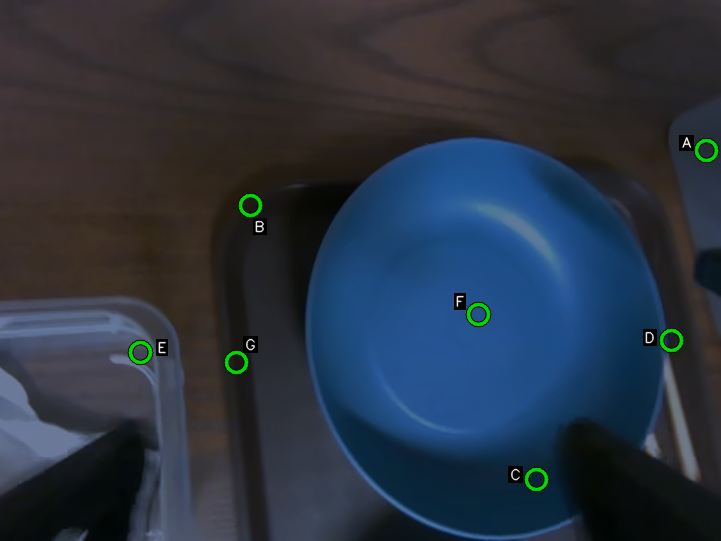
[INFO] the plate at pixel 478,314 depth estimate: 11.7 inches
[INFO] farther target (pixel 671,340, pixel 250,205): Pixel 671,340
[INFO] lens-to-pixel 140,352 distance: 9.7 inches
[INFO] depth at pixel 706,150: 13.3 inches
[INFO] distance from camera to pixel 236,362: 10.1 inches
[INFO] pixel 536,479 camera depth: 10.3 inches
